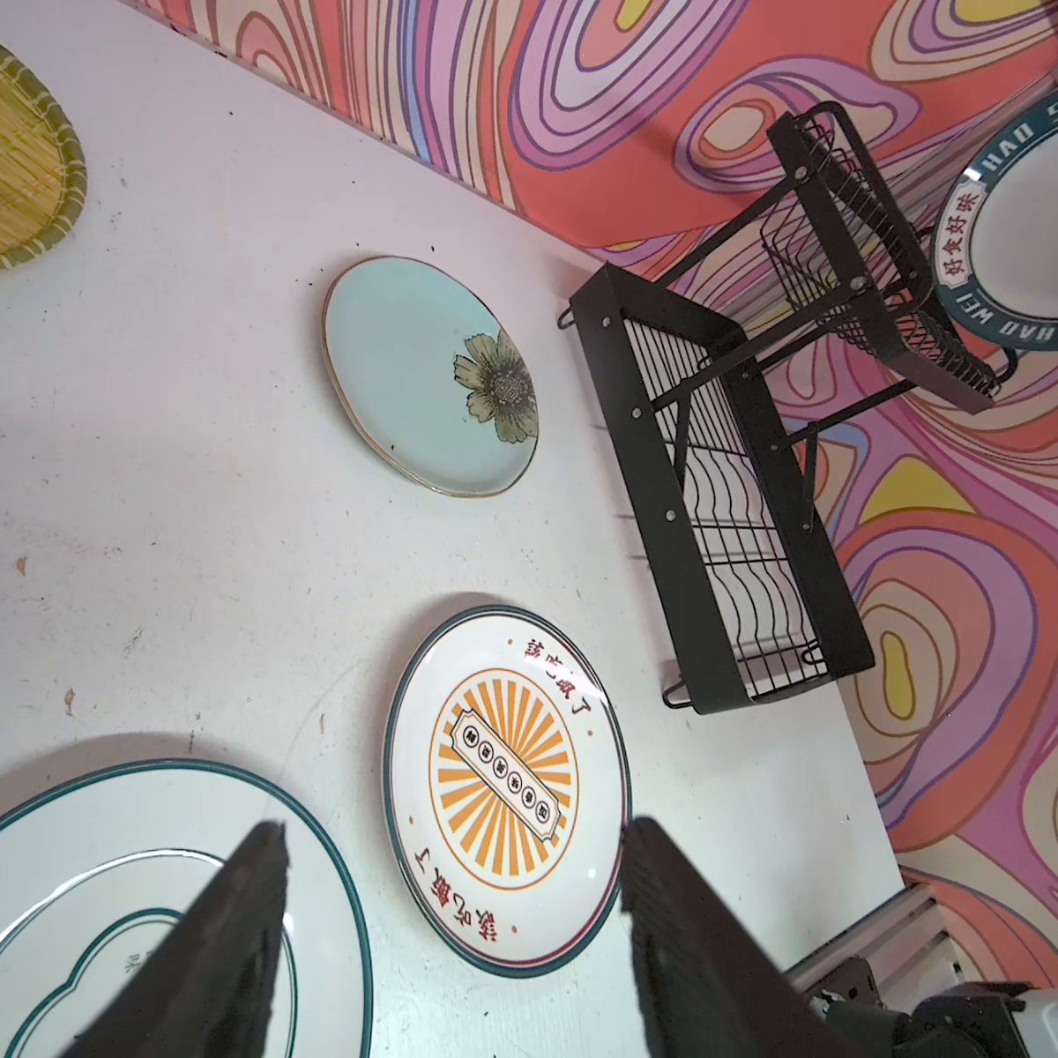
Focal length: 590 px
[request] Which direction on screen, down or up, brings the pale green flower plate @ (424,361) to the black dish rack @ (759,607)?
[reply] down
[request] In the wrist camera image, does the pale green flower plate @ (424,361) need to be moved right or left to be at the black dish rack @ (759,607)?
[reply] right
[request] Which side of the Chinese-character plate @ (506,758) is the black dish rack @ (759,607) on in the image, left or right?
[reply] right
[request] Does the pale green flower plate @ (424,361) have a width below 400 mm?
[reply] yes
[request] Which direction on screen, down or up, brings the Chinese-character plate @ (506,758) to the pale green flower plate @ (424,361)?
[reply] up
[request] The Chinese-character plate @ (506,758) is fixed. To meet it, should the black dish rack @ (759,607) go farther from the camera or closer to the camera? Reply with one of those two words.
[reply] closer
